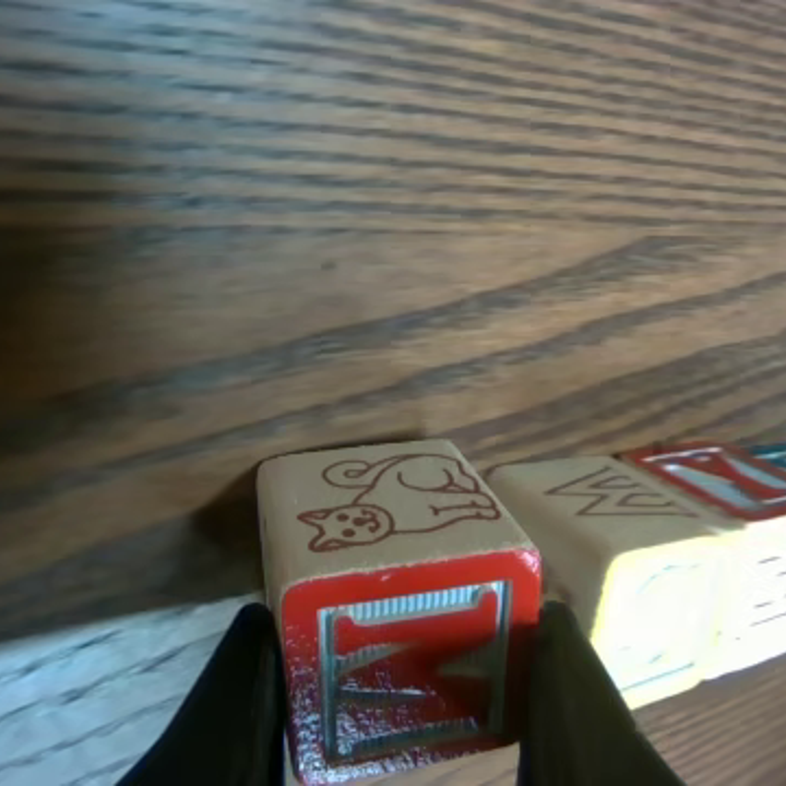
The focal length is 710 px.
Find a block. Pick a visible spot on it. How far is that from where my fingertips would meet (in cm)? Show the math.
Where the fingertips would meet: pixel (386, 646), depth: about 9.5 cm
Block: pixel (402, 564), depth: about 7.7 cm
Forward = object depth - fingertip depth = 7.7 - 9.5 = -1.8 cm
Right of the fingertips: about 0.2 cm
Down from the fingertips: about -1.5 cm
Total distance = sqrt(forward^2 + right^2 + down^2) = sqrt((-1.8)^2 + 0.2^2 + (-1.5)^2) = 2.4 cm
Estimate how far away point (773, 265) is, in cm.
14.1
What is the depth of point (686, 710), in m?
0.18
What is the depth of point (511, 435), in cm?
12.2
